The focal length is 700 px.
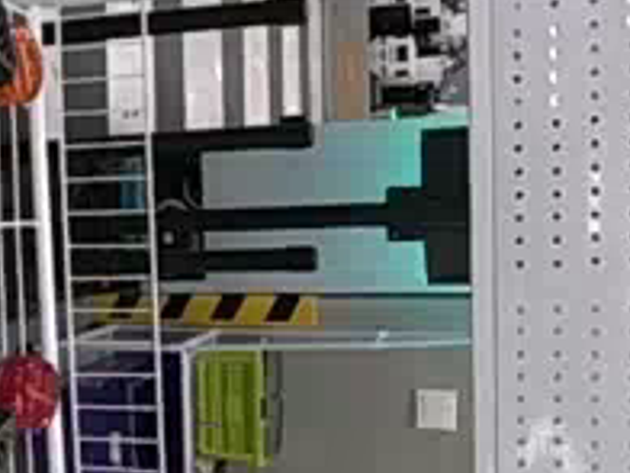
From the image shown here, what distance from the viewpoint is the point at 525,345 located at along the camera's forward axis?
50.8 cm

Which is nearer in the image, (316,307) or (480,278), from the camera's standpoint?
(480,278)

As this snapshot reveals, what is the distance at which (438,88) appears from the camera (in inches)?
280.38

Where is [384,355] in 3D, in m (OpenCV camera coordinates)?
(0.213, 0.372, 2.184)

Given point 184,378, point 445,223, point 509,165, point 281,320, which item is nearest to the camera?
point 509,165

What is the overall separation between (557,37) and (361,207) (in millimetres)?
942

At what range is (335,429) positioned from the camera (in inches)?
87.51

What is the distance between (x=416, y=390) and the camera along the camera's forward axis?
2.162 m

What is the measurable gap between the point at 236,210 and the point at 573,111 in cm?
105.3

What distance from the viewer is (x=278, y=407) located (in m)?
2.086

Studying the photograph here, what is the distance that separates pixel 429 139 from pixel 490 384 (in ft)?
3.392

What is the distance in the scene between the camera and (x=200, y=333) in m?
2.241

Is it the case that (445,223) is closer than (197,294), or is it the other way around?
(445,223)

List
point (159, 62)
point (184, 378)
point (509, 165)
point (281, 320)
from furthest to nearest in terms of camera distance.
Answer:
point (159, 62) > point (281, 320) > point (184, 378) > point (509, 165)

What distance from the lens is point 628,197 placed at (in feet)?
1.596

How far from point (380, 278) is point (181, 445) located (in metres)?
0.784

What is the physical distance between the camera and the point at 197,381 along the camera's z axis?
6.586 feet

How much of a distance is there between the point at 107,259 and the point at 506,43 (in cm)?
168.3

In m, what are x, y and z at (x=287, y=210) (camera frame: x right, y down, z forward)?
(-0.059, -0.053, 1.455)

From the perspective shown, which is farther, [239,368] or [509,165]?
[239,368]

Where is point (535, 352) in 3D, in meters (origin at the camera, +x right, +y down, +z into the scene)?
(0.158, 0.084, 0.507)

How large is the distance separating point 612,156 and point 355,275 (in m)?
1.743

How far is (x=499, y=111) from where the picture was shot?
492 mm
